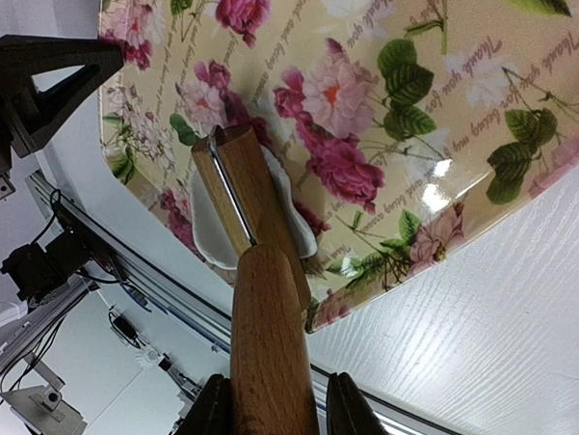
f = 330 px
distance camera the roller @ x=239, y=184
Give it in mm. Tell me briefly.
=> Measured from the camera, the roller @ x=239, y=184 is 130 mm away.
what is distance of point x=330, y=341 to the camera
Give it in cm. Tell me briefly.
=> Seen from the camera, point x=330, y=341 lies at a depth of 23 cm.
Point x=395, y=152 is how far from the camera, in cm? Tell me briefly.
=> The camera sees point x=395, y=152 at a depth of 11 cm.
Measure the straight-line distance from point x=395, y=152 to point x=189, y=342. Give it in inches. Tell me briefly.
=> A string stretched from point x=395, y=152 to point x=189, y=342 would measure 18 in.
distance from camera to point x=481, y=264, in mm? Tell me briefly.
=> The range from the camera to point x=481, y=264 is 117 mm.
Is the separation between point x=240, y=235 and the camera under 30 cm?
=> Yes.
